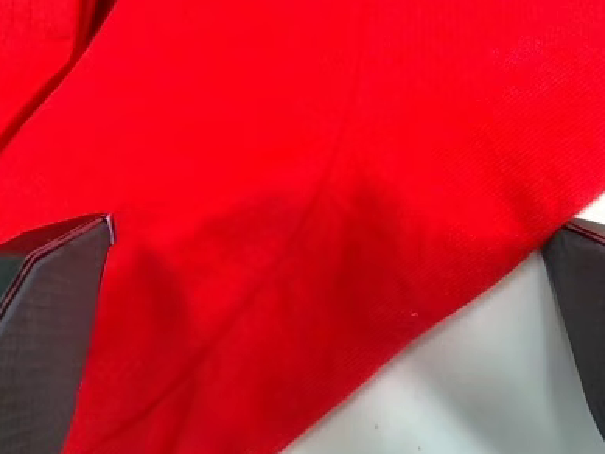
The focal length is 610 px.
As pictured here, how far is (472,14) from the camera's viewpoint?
101 mm

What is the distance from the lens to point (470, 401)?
0.342 feet

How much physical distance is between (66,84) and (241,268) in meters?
0.059

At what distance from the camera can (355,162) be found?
0.107m

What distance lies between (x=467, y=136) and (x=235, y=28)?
0.052 m

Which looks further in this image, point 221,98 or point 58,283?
point 221,98

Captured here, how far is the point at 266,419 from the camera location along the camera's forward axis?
0.358ft

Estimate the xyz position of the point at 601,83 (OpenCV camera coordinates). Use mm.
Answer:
(46, -22, 92)

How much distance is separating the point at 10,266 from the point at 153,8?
0.238 ft

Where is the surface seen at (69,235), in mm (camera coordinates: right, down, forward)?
(-33, 1, 87)

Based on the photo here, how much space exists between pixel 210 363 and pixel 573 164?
0.070m

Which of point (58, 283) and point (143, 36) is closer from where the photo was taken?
point (58, 283)

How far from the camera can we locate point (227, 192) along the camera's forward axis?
11.4cm

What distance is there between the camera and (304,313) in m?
0.109

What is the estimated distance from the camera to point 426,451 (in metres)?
0.106

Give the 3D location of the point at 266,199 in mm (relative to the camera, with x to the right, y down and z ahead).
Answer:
(-6, -5, 112)

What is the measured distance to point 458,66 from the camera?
0.101 m

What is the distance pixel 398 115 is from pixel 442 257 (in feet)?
0.082

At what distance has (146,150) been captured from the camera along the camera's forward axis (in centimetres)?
12.2
